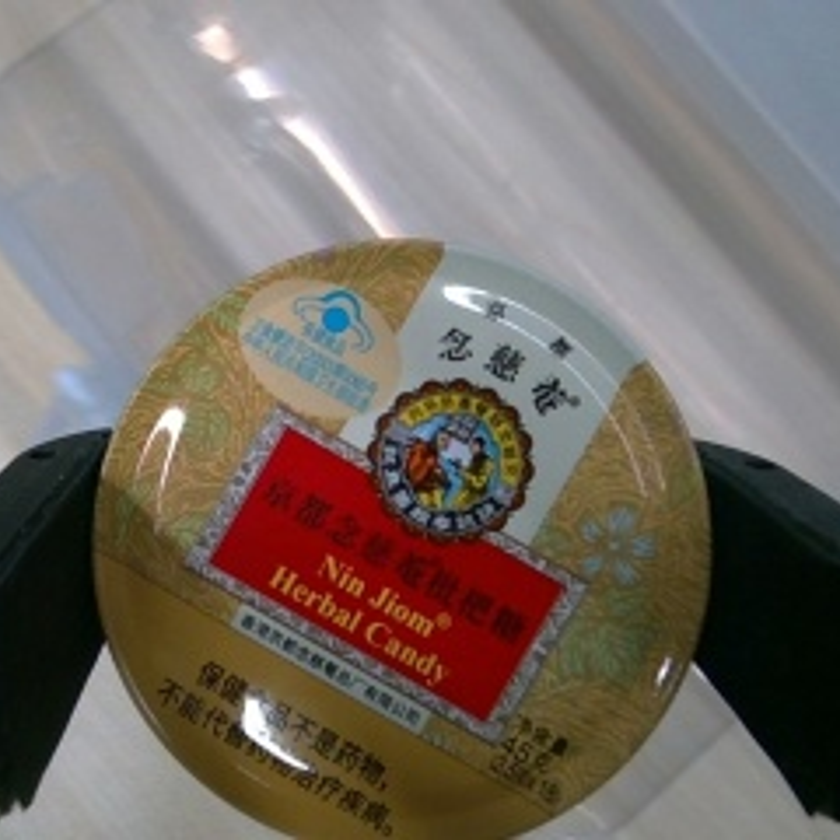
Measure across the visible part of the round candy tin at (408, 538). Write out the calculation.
True size ≈ 5.9 cm
Edge pixels: (96, 538), (705, 538)
Size in pixels = 705 - 96 = 609 px
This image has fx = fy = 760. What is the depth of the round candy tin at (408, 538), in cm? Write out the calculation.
Depth = focal length * true size / size in pixels = 760 * 5.9 / 609 = 7.4 cm
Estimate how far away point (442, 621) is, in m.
0.07
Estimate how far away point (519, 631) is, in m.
0.07
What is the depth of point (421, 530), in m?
0.07
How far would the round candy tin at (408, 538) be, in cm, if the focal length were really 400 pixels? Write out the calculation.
Depth = focal length * true size / size in pixels = 400 * 5.9 / 609 = 3.9 cm
